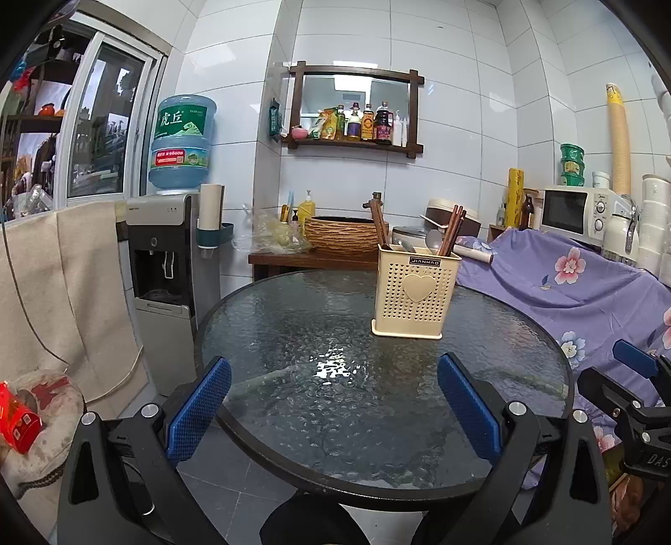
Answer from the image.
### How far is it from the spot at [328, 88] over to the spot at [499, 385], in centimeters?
157.8

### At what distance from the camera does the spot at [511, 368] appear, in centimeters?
34.9

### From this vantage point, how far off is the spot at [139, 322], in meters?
0.875

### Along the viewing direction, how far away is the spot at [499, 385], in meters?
0.310

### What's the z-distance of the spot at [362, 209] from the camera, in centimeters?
139.7

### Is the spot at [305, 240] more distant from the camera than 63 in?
No

